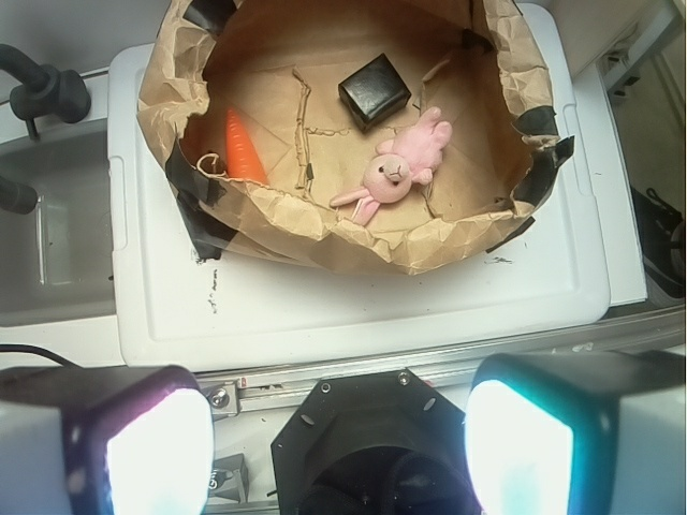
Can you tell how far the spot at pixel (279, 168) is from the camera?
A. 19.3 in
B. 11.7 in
B
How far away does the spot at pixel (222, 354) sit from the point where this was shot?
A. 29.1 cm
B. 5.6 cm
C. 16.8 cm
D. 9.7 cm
A
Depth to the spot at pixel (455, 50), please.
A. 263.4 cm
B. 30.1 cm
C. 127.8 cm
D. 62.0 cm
B
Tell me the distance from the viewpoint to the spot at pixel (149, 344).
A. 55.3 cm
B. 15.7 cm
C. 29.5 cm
C
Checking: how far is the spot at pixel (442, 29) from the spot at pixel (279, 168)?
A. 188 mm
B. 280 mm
A
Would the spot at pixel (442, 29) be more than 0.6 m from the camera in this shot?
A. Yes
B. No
B
